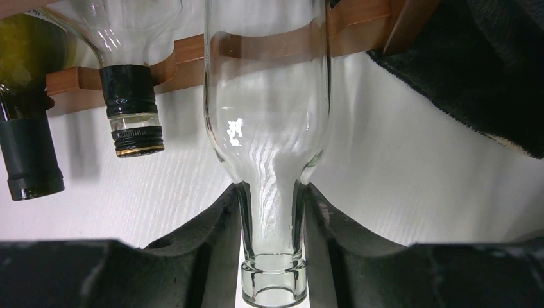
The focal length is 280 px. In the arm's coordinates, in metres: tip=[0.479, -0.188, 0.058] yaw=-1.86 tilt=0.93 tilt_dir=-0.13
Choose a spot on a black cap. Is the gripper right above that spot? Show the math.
Black cap: pixel (34, 179)
Where the gripper would land: (272, 189)
Offset right in the image ≈ -0.168 m
Offset up in the image ≈ 0.004 m
Image right, in the arm's axes = (cos(yaw), sin(yaw)) = (cos(-1.86), sin(-1.86)) = (-0.285, -0.958)
Image up, in the arm's axes = (-sin(yaw), cos(yaw)) = (0.958, -0.285)
Move = offset right · image right + offset up · image up = -0.168 · (-0.285, -0.958) + 0.004 · (0.958, -0.285) = (0.052, 0.160) m
Goal = tip + move = (0.479, -0.188) + (0.052, 0.160) = (0.531, -0.028) m
Length of the move = √(0.052² + 0.160²) = 0.168 m
Lined up (within 0.02 m)? 0.168 ≥ 0.02, so no
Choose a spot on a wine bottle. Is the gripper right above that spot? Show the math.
Wine bottle: pixel (34, 51)
Where the gripper would land: (272, 189)
Offset right in the image ≈ -0.168 m
Offset up in the image ≈ 0.093 m
Image right, in the arm's axes = (cos(yaw), sin(yaw)) = (cos(-1.86), sin(-1.86)) = (-0.285, -0.958)
Image up, in the arm's axes = (-sin(yaw), cos(yaw)) = (0.958, -0.285)
Move = offset right · image right + offset up · image up = -0.168 · (-0.285, -0.958) + 0.093 · (0.958, -0.285) = (0.137, 0.134) m
Goal = tip + move = (0.479, -0.188) + (0.137, 0.134) = (0.616, -0.054) m
Length of the move = √(0.137² + 0.134²) = 0.192 m
Lined up (within 0.02 m)? 0.192 ≥ 0.02, so no
